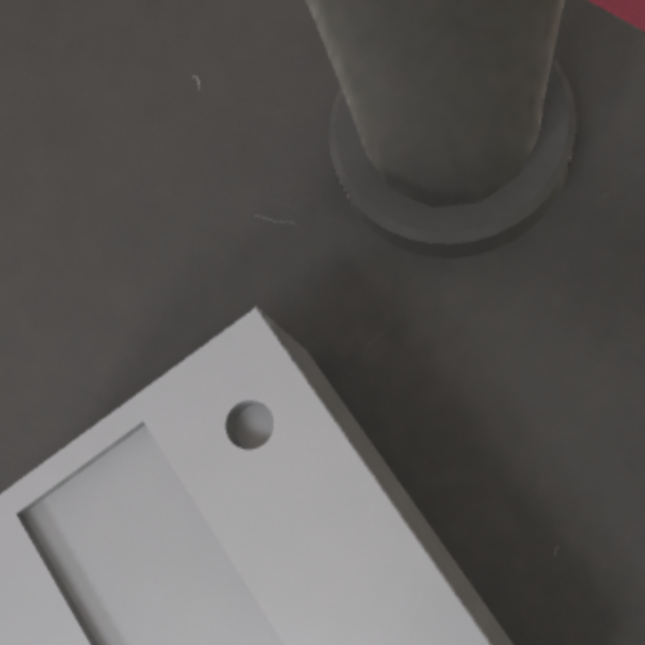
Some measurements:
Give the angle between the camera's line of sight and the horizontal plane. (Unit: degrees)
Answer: 73 deg
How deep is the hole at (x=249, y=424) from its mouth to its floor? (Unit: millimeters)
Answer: 9 millimeters
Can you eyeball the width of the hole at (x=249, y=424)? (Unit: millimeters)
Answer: 15 millimeters
